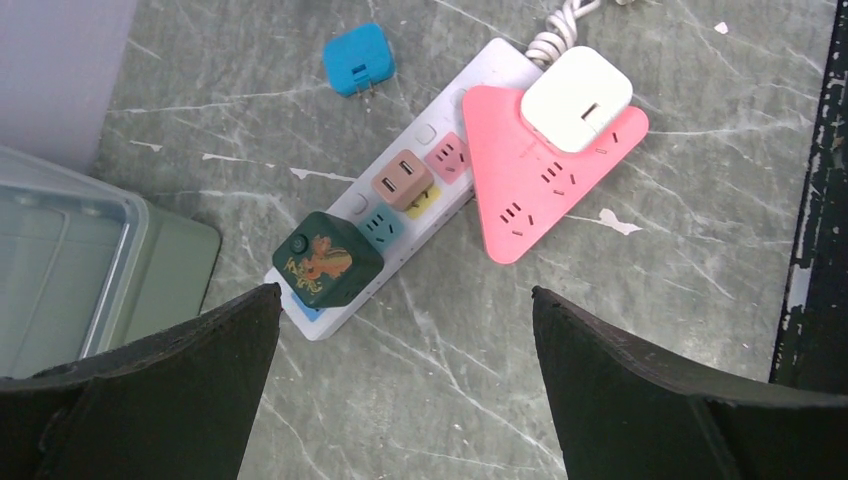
If a sheet were pulled sideways across the picture so it covered the blue folding plug at 357,54 before the grey-white adapter plug at 578,97, which side would it come from, right or left?
=> left
Tapping the blue folding plug at 357,54 on its right side as the camera sees it: will that move the blue folding plug at 357,54 away from the grey-white adapter plug at 578,97?
=> yes
